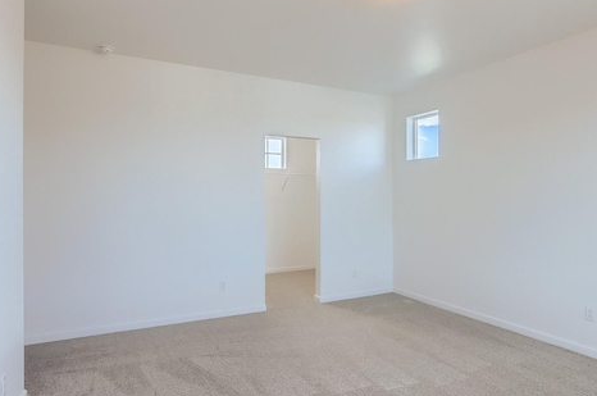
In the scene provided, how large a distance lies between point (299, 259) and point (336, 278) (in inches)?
87.0

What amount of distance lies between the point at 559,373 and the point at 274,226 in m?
4.88

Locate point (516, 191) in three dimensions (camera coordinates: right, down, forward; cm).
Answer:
(209, -6, 384)

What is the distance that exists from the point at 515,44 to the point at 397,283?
322 cm

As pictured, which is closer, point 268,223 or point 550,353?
point 550,353

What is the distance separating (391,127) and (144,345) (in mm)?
3871

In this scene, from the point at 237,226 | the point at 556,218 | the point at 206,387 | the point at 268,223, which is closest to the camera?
the point at 206,387

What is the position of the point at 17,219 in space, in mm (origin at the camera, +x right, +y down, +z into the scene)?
(-1637, 129, 2595)

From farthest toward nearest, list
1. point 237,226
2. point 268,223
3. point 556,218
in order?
point 268,223 > point 237,226 > point 556,218

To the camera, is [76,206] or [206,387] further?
[76,206]

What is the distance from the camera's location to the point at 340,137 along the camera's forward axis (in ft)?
17.2

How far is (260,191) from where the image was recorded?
4.75 m

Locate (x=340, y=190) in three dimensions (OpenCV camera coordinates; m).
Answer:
(0.53, -0.10, 5.23)

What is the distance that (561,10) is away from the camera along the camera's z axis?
290 centimetres

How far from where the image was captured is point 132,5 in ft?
10.0

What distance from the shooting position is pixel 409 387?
2774 mm

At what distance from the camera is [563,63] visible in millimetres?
3411

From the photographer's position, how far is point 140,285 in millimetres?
4238

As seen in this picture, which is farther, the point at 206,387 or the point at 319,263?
the point at 319,263

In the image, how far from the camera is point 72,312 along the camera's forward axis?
398 centimetres

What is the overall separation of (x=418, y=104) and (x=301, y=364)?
339 centimetres

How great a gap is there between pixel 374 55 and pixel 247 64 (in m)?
1.29

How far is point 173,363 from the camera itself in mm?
3299
